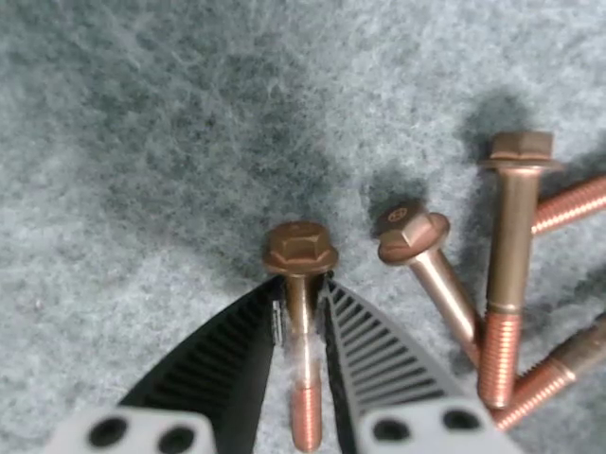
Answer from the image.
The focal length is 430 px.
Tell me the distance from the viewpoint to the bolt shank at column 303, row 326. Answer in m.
~0.11 m
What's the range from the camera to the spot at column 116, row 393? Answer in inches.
~5 in
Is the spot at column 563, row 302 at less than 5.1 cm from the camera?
nope
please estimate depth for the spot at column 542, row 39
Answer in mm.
~100 mm
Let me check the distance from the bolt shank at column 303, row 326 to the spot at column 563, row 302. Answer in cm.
~7 cm
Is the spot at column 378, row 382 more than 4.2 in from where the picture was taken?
nope
